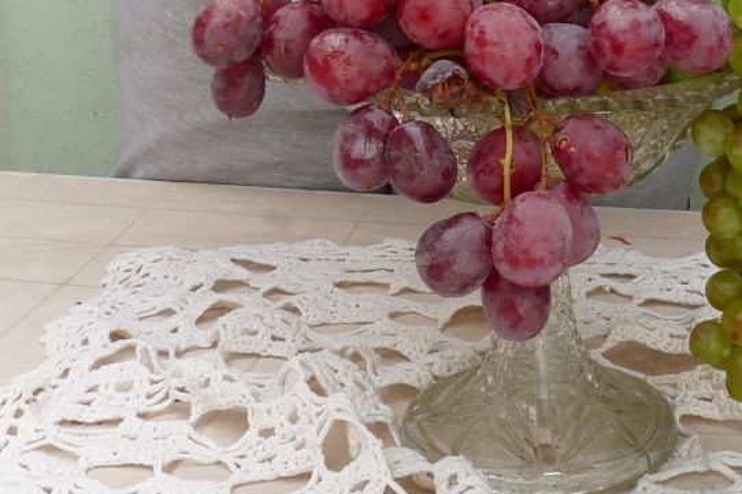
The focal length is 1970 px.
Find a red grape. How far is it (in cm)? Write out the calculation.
Pixel: (348, 65)
Opposite edges: (305, 67), (396, 62)
Apparent size = √((396 - 305)² + (67 - 62)²) = 91 px
Actual size ≈ 3.1 cm
Distance = focal length × actual size / apparent size = 1970 × 3.1 / 91 = 67.1 cm
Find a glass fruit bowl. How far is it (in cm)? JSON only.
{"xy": [553, 372], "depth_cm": 80.9}
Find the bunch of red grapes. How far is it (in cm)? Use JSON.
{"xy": [463, 60], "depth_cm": 67.8}
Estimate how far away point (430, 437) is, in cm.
78.8
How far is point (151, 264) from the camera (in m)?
0.935
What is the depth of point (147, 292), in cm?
90.9
